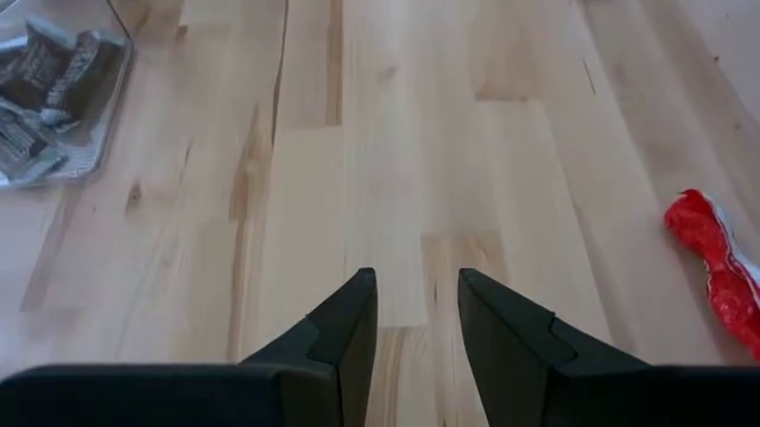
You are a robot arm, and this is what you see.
Operator: What's the horizontal offset of the brown candies at pixel (54,88) from the tool tip in this view in millimetres?
Robot: 231 mm to the left.
Operator: Is the gripper more to the left than the red candy at pixel (716,272) is? (yes/no)
Robot: Yes.
Operator: From the tips of the fingers, how far forward along the approach axis is the brown candies at pixel (54,88) in millimetres?
Robot: 171 mm.
Operator: My hand camera: how far up or down to the brown candies at pixel (54,88) from my aim in millimetres?
Robot: 49 mm up.
Operator: Robot, how far forward along the approach axis is the red candy at pixel (716,272) from your fingertips in millimetres?
Robot: 58 mm.
